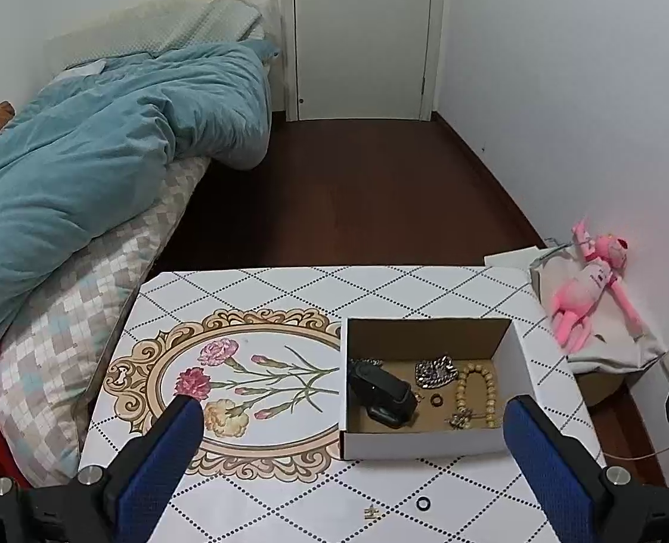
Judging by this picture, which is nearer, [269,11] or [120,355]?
[120,355]

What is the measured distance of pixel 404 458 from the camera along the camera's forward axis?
1.009 feet

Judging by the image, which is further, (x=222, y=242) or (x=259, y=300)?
(x=222, y=242)

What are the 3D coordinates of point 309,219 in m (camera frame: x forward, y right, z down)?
(1.368, -0.093, -0.195)

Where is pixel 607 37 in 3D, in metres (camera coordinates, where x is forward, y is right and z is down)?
(0.629, 0.724, -0.656)

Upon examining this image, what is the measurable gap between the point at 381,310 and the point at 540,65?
45.45 inches

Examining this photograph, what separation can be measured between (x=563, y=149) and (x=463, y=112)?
3.031 feet

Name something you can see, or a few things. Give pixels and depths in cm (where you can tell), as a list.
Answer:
- silver chain (434,372)
- white cardboard box (426,446): 28.3 cm
- beaded bracelet (477,392)
- teal duvet (49,185): 40.6 cm
- black ring (423,502)
- black case (385,392): 31.2 cm

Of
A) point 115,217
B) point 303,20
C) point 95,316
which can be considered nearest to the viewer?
point 95,316

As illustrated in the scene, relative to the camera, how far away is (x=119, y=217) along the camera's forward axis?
0.536m

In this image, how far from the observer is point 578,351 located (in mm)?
610

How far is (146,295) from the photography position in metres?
0.472

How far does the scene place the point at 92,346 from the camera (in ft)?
1.339

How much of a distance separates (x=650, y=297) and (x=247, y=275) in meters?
0.889

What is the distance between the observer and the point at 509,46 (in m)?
1.160

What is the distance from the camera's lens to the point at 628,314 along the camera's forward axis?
0.673m

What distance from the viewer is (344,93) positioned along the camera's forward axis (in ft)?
6.893

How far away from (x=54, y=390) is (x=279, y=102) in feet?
7.041
